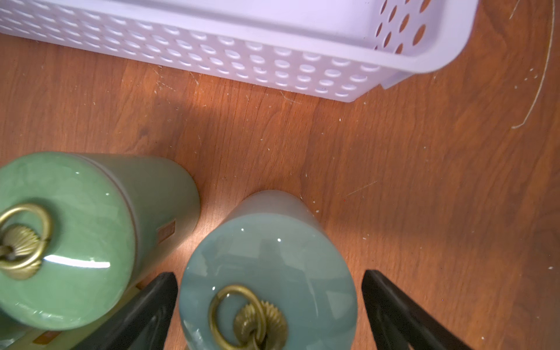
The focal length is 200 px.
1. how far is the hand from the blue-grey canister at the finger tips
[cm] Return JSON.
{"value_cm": 2.6}
